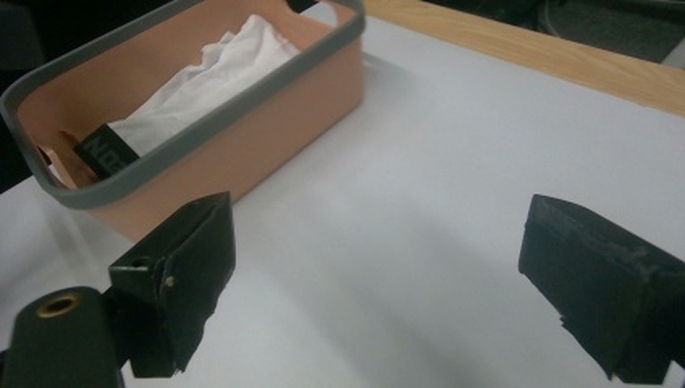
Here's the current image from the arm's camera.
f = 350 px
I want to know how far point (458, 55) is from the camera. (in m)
0.369
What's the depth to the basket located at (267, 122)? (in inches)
10.4
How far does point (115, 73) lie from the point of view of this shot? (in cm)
33.6
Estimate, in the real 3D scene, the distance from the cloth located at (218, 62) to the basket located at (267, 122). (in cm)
16.4
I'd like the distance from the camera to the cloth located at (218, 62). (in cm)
37.9
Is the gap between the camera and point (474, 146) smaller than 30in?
Yes.
